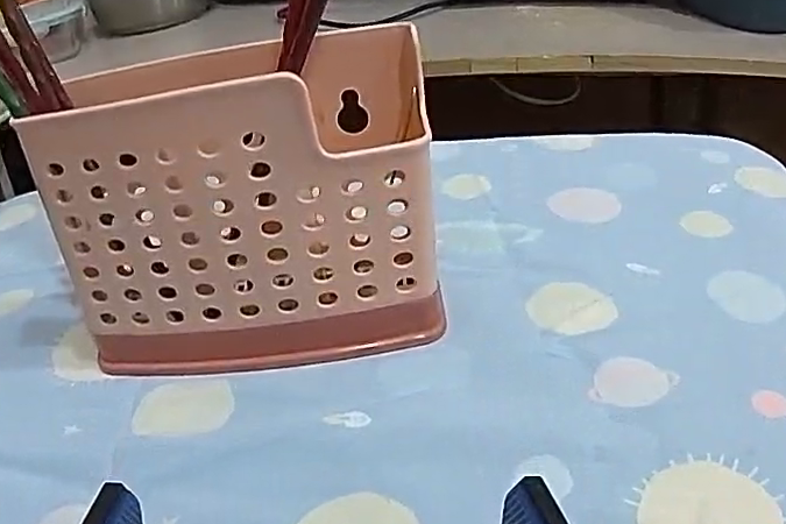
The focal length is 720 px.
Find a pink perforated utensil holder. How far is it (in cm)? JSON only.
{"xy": [243, 216], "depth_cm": 31.4}
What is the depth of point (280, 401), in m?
0.335
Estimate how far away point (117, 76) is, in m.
0.337
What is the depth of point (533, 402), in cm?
31.0
